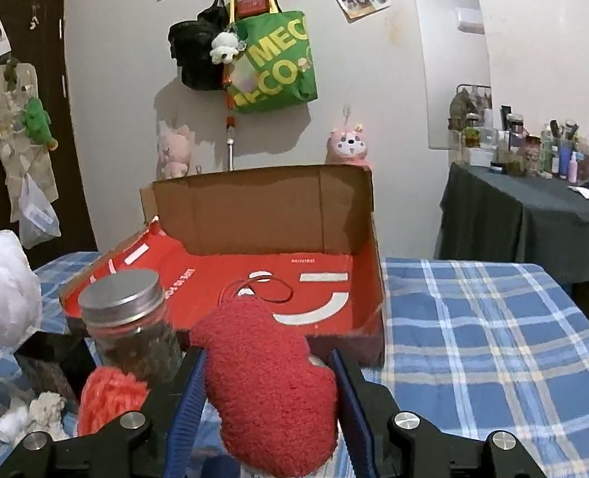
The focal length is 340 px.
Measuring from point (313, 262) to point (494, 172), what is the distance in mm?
925

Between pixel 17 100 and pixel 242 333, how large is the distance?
67.77 inches

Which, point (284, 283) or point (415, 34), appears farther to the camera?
point (415, 34)

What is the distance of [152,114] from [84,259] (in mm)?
1061

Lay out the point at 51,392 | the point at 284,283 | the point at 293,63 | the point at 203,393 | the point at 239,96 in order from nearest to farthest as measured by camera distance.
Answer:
the point at 203,393 → the point at 51,392 → the point at 284,283 → the point at 293,63 → the point at 239,96

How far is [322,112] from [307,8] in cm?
46.8

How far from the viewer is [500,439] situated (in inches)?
2.42

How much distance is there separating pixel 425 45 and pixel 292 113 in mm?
637

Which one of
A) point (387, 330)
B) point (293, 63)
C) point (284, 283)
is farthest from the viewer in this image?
point (293, 63)

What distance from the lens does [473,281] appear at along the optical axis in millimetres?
411

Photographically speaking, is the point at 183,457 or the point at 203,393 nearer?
the point at 183,457

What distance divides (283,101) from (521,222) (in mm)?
894

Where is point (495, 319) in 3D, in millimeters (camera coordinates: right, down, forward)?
(229, 84, 327)

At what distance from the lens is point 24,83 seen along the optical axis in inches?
43.16

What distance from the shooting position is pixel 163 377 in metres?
0.195

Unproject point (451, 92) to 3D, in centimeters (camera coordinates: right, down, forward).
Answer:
(64.2, -60.6, 118.1)

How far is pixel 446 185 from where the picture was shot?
4.316ft

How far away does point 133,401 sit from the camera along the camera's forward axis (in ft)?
0.483

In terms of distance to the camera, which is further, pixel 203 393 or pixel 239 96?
pixel 239 96

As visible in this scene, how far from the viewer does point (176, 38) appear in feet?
3.455

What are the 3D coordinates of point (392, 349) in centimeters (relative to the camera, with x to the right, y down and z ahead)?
(9.5, 10.4, 30.3)

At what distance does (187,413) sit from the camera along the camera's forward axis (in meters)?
0.081

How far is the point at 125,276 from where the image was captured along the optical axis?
0.205 metres
